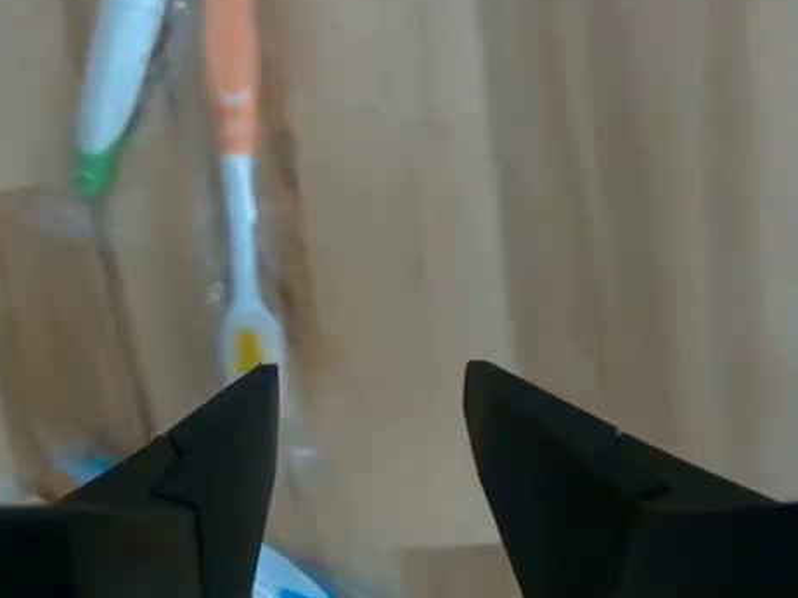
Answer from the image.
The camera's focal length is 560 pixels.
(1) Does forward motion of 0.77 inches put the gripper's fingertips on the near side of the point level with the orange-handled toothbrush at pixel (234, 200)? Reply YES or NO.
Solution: YES
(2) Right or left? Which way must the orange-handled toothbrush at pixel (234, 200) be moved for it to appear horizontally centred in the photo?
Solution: right
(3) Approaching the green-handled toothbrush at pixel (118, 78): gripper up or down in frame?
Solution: up
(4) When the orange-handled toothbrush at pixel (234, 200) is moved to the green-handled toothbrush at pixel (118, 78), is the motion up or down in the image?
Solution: up
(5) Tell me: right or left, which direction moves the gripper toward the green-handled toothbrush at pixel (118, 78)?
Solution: left
